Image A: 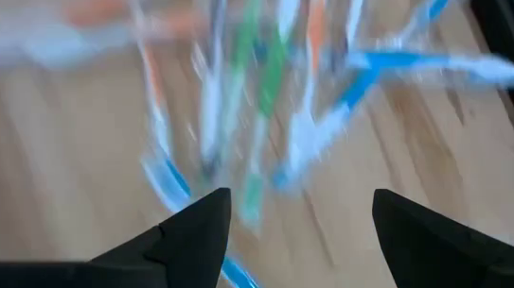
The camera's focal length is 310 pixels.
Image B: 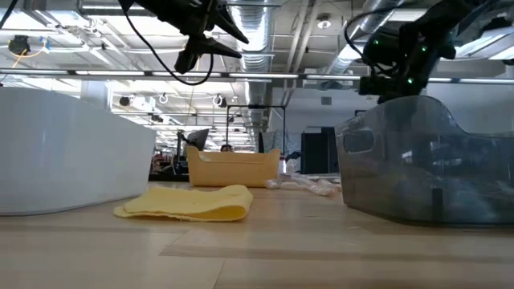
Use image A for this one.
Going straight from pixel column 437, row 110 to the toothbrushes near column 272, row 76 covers 12.2 cm.
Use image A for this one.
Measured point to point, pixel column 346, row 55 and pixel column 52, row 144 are 18.6 cm apart.
